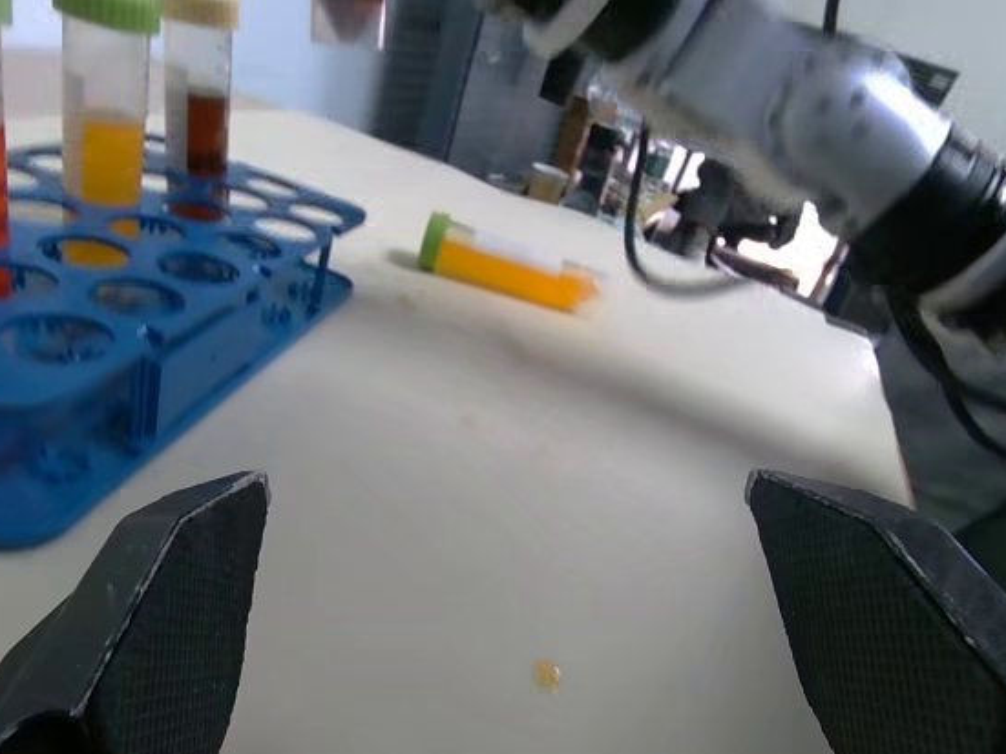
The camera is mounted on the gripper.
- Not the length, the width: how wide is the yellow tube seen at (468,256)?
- It's about 0.029m across.
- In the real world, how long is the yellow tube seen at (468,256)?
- It comes to about 0.105m.
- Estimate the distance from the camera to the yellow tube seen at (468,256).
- 0.436m or so.
